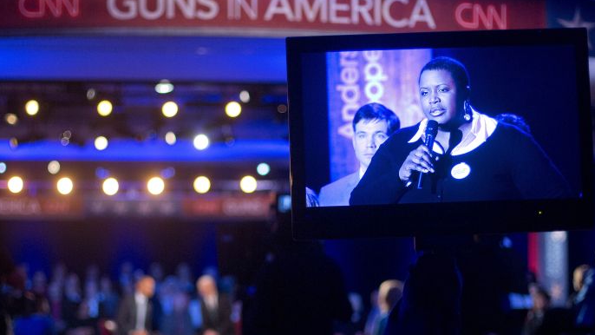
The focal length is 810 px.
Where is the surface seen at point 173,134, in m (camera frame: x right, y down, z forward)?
(-1.50, -0.40, 9.71)

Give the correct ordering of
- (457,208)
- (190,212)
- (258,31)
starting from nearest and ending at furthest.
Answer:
(457,208), (258,31), (190,212)

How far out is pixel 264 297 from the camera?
3393 millimetres

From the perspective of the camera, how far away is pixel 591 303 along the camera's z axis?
5.20 metres

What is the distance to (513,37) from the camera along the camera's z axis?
6.03 ft

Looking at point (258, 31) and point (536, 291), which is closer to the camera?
point (258, 31)

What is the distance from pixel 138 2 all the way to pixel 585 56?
335 centimetres

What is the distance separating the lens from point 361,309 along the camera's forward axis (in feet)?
39.7

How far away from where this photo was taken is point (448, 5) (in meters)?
4.88

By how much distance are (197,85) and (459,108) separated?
6.52m

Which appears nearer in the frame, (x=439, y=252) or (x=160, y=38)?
(x=439, y=252)

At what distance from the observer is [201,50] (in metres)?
5.78

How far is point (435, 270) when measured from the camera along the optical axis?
179 cm

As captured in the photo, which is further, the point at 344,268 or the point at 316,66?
the point at 344,268

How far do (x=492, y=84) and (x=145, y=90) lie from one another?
767cm

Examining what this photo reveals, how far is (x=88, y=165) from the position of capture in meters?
12.9

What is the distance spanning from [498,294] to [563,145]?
7.88 ft

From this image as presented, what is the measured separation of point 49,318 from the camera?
8.19 metres

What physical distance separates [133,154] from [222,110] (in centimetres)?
369

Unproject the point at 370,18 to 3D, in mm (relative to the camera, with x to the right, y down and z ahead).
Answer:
(435, -882, 4807)

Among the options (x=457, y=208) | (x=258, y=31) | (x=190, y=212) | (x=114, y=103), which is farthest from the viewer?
(x=190, y=212)

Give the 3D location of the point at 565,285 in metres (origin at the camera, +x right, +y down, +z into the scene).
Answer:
(3.91, 1.72, 11.92)

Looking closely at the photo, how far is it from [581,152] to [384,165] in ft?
1.46
